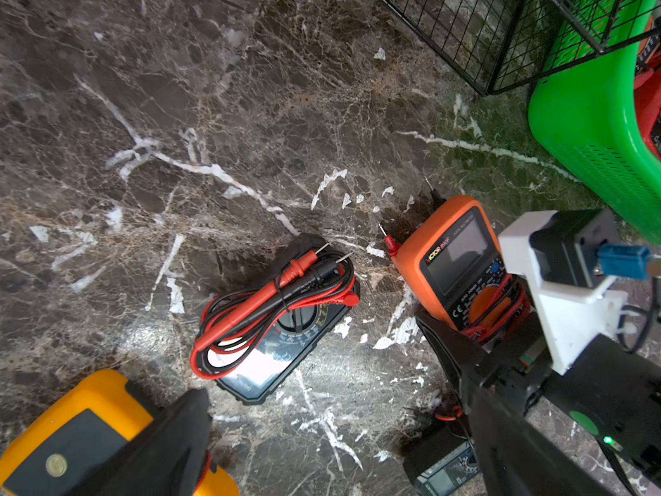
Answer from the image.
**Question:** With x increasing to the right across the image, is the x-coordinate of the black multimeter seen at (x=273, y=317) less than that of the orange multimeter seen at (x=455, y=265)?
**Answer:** yes

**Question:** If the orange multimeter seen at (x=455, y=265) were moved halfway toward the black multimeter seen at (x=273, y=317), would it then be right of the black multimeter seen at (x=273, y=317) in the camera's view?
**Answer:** yes

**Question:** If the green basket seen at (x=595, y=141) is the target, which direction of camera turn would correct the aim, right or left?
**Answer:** right

